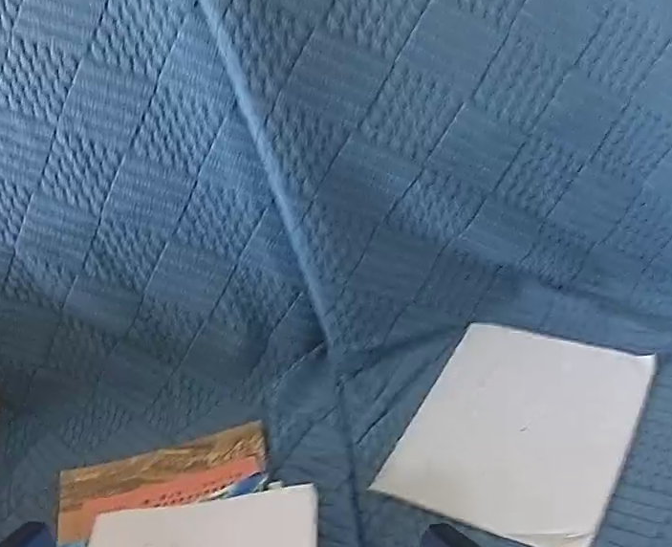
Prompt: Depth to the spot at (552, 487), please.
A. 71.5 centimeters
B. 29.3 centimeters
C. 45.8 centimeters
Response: C

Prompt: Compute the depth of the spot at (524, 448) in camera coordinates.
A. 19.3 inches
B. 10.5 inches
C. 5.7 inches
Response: A

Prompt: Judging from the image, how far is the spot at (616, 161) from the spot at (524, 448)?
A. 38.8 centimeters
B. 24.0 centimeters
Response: B

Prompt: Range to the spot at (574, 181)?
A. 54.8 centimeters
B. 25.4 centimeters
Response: A

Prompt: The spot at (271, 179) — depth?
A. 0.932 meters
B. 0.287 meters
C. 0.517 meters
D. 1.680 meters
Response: C

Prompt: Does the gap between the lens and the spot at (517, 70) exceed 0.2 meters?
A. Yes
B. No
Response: A

